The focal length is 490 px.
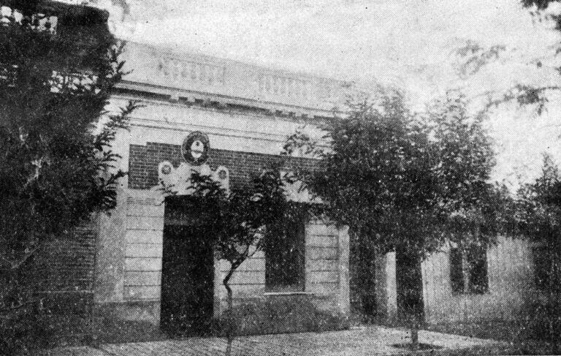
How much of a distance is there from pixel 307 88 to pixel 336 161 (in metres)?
3.89

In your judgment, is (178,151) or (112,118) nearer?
(112,118)

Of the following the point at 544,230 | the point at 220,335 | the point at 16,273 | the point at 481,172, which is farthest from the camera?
the point at 544,230

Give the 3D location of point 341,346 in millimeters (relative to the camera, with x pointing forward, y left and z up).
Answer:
(9578, -1195, -3306)

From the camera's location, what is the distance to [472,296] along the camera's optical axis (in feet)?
51.5

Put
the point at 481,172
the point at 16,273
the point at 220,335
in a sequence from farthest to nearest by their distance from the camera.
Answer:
the point at 220,335, the point at 481,172, the point at 16,273

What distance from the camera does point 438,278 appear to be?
15.1m

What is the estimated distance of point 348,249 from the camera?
1281 cm

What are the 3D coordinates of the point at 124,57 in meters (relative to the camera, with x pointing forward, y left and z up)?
(10.54, 3.36, 2.60)

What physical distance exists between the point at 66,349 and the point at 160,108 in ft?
16.8

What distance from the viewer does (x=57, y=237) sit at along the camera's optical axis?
20.2ft

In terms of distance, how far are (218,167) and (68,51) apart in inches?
218

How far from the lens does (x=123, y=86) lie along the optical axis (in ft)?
33.5

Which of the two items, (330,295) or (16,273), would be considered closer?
(16,273)

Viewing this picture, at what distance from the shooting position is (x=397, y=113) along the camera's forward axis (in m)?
9.00

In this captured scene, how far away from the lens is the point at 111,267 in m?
9.85

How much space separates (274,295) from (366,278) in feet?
14.9

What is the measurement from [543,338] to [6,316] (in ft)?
37.2

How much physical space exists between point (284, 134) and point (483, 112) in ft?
18.0

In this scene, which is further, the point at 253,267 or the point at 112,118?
the point at 253,267

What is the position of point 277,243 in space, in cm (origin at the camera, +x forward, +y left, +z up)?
(1188, 8, -158)

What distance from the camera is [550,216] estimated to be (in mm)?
16266

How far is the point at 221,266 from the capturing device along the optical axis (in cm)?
1108
